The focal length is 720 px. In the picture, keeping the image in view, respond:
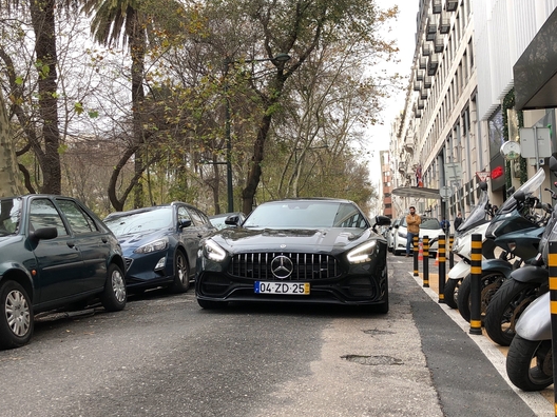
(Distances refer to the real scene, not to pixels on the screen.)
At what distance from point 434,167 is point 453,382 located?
59867mm

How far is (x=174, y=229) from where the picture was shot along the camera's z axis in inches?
451

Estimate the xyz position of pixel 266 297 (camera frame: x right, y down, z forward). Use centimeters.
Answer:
(-13, 96, 775)

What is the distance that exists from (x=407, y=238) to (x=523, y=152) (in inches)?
467

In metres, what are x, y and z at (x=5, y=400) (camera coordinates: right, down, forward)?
(-1.66, 1.17, 4.36)

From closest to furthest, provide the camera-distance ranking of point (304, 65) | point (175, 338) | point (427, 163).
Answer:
point (175, 338) < point (304, 65) < point (427, 163)

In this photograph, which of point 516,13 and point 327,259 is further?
point 516,13

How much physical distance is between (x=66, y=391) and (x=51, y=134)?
49.9 ft

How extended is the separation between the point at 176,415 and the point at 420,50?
6678 centimetres

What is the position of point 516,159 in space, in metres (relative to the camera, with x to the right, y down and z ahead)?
(9.08, -1.87, 27.86)

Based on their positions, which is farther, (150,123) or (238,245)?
(150,123)

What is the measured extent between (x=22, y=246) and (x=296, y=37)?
1917 cm

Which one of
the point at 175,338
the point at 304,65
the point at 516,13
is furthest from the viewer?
the point at 304,65

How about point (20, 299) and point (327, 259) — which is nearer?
point (20, 299)

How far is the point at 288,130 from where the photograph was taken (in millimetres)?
35490

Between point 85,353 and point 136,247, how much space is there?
4929mm

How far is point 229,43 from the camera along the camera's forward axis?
79.5ft

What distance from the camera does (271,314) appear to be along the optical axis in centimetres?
790

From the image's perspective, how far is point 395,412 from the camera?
4029mm

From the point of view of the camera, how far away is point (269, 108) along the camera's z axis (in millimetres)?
23227

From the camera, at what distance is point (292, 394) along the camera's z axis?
434 centimetres

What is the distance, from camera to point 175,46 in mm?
22699

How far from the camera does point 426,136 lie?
69362 mm
